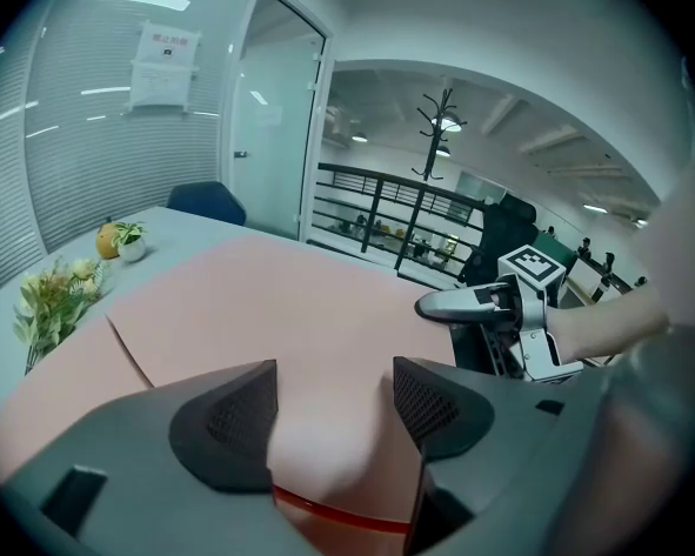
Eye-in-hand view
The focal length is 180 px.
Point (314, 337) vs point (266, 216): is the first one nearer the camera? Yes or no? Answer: Yes.
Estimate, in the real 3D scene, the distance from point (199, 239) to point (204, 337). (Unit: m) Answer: 0.385m.
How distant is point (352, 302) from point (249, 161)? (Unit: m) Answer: 2.314m.
